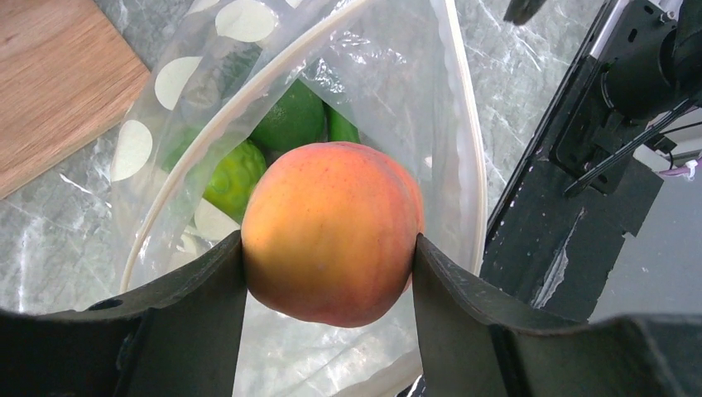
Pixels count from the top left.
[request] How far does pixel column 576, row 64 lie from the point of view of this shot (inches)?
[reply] Approximately 13.6 inches
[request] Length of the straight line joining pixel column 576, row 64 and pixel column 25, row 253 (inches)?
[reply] Approximately 19.8 inches
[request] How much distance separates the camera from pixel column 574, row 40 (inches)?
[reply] Approximately 13.8 inches
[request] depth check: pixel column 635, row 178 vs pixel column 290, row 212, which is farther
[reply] Pixel column 635, row 178
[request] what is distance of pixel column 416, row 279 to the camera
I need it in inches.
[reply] Approximately 5.1 inches
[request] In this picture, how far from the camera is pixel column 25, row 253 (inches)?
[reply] Approximately 10.4 inches
